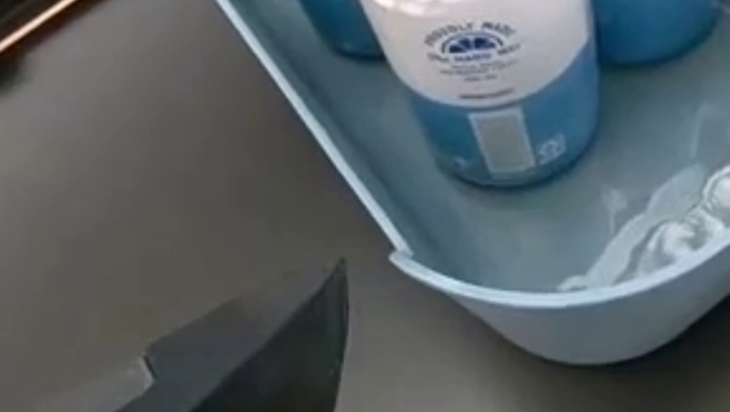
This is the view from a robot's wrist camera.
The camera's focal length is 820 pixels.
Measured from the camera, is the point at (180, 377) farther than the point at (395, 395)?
no
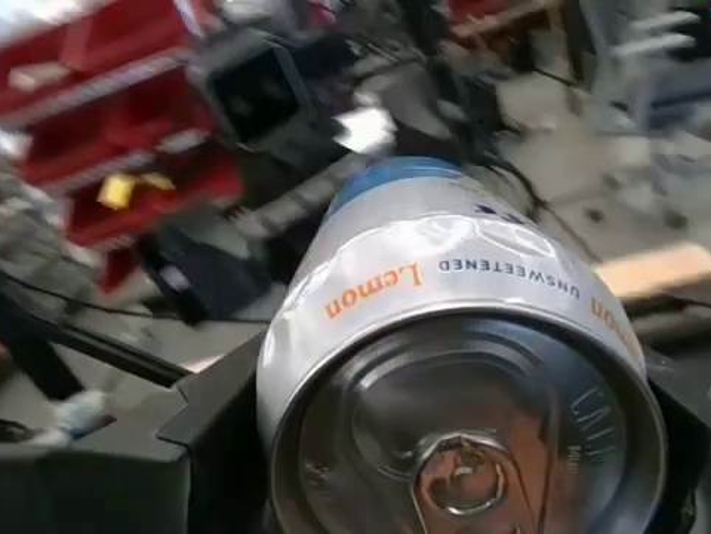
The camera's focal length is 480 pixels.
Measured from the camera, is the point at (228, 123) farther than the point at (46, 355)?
no
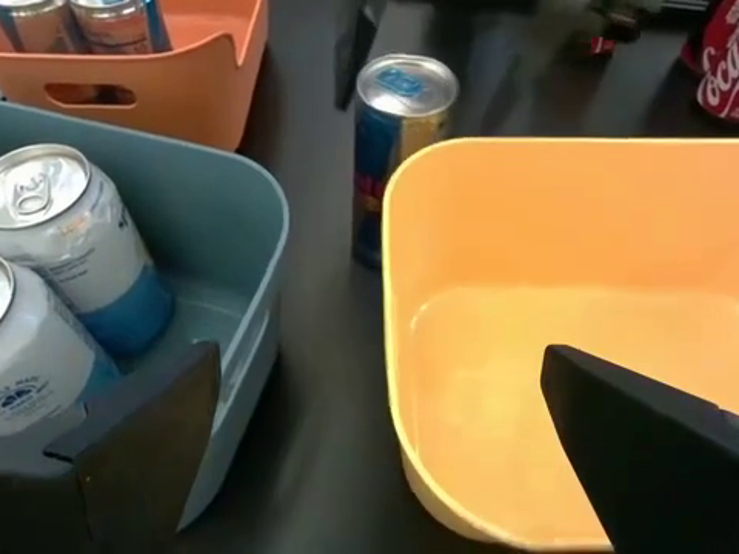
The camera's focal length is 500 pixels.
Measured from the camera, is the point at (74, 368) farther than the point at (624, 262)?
no
